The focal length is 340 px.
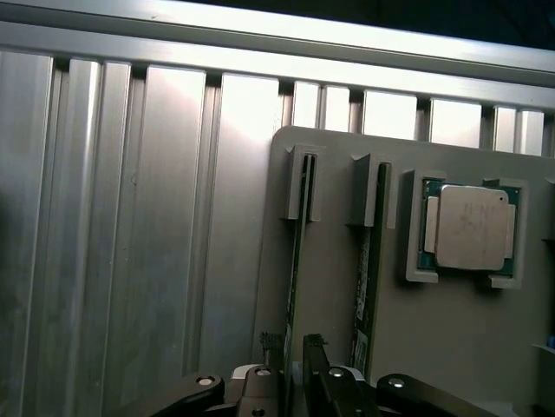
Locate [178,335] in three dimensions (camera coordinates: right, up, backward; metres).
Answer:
(-0.053, -0.066, -0.181)

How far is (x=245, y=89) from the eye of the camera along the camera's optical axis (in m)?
0.186

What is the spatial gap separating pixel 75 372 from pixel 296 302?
12.3 cm

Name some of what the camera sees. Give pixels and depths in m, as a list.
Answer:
- processor chip [468,228]: 0.174 m
- grey holder [334,287]: 0.181 m

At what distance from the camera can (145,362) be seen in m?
0.180

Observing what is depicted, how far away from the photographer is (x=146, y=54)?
0.593 ft

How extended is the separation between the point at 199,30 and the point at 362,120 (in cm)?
10.1

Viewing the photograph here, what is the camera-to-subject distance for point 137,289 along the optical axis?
0.591ft

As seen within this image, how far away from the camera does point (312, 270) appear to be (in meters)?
0.181

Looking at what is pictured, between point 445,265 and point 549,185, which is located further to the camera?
point 549,185

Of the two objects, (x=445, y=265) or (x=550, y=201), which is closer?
(x=445, y=265)

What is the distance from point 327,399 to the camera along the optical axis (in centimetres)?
9.2

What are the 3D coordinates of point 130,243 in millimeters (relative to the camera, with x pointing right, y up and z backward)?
(-77, -16, -180)

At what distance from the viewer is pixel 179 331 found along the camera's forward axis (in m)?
0.182

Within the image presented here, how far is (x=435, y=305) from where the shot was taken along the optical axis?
186mm

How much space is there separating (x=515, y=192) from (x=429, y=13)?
1.395 metres

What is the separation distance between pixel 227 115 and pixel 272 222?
0.063 m
